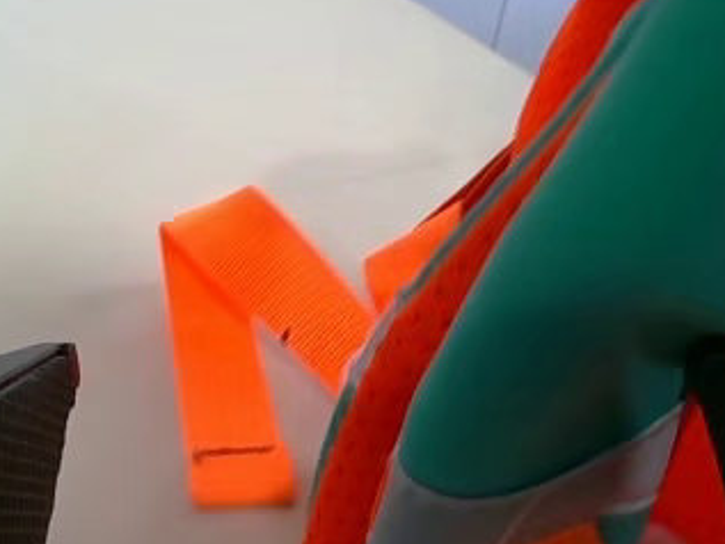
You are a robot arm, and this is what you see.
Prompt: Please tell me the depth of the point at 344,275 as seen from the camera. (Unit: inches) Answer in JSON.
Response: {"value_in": 10.8}

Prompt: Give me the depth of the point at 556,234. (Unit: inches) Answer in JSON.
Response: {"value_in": 3.2}

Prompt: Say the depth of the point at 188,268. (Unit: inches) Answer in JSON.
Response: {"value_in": 9.7}

